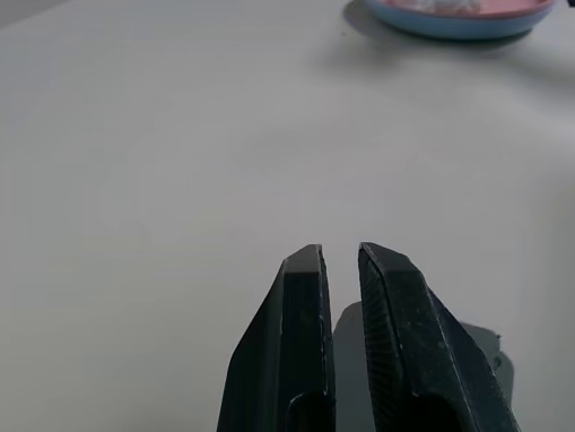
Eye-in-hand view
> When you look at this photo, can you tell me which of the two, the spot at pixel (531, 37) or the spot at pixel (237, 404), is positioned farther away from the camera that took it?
The spot at pixel (531, 37).
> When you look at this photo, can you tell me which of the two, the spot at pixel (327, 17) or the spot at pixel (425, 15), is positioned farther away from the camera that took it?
The spot at pixel (327, 17).
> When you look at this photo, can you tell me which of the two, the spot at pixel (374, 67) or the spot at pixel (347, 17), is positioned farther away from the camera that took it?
The spot at pixel (347, 17).
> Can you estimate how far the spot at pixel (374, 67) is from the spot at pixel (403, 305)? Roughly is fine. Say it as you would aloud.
Three hundred twenty-two millimetres.
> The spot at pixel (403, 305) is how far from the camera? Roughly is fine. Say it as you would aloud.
Seventy-one millimetres.
